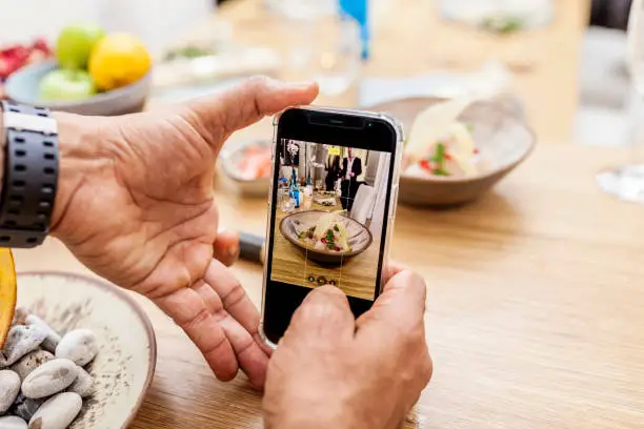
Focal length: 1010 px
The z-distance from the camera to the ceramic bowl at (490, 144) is 5 ft.
